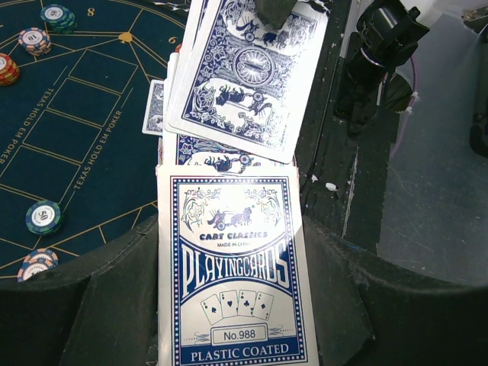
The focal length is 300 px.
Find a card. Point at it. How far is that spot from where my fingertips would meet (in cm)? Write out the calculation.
Where the fingertips would meet: at (234, 222), depth ~ 14.9 cm
Card: at (241, 97), depth ~ 14.7 cm
Ahead = object depth - fingertip depth = 14.7 - 14.9 = -0.2 cm
Right of the fingertips ~ 0.3 cm
Down from the fingertips ~ -6.2 cm
Straight-line distance = sqrt(ahead**2 + right**2 + down**2) = sqrt((-0.2)**2 + 0.3**2 + (-6.2)**2) = 6.2 cm
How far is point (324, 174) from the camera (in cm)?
46.6
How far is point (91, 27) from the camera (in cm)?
49.4
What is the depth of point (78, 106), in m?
0.442
